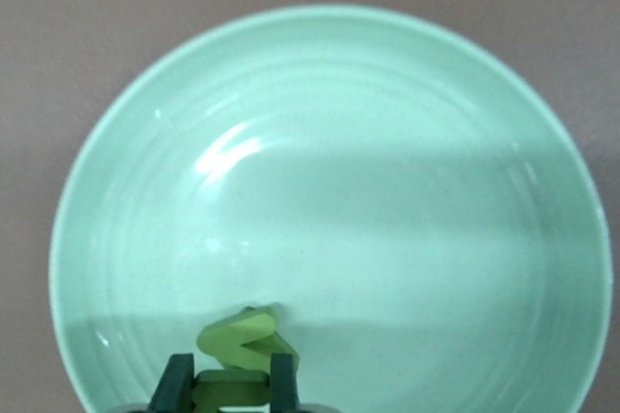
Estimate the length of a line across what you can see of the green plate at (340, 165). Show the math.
Physical size ≈ 19.3 cm
Edges: (65, 185), (611, 277)
Size in pixels = √((611 − 65)² + (277 − 185)²) = 554 px
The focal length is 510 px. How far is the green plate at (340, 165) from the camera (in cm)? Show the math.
Distance = focal length × physical size ÷ size in pixels = 510 × 19.3 ÷ 554 = 17.8 cm
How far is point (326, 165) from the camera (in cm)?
19.8
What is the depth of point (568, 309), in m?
0.18
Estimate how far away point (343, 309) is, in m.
0.20
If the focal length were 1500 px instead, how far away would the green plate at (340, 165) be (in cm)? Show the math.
Distance = focal length × physical size ÷ size in pixels = 1500 × 19.3 ÷ 554 = 52.3 cm
